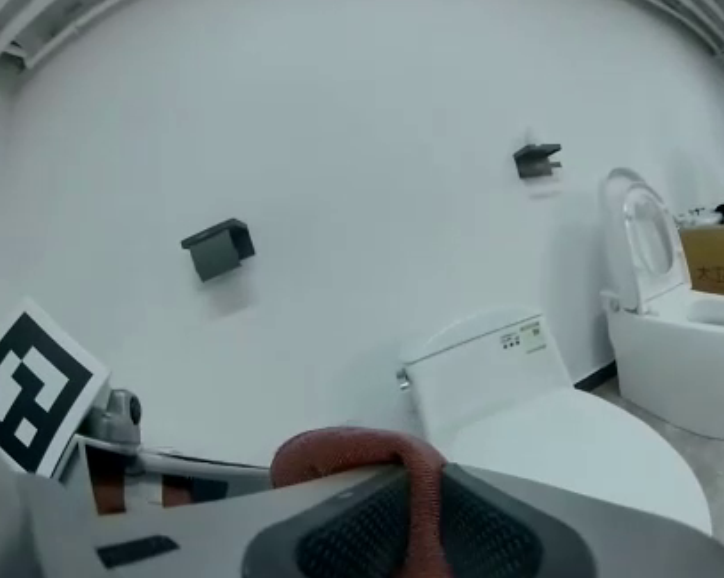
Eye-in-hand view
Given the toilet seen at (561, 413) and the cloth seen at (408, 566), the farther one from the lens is the toilet.
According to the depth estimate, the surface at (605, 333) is ninety-one centimetres from the camera.
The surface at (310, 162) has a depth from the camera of eighty-eight centimetres.
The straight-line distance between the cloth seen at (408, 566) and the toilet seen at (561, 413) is forty-nine centimetres.
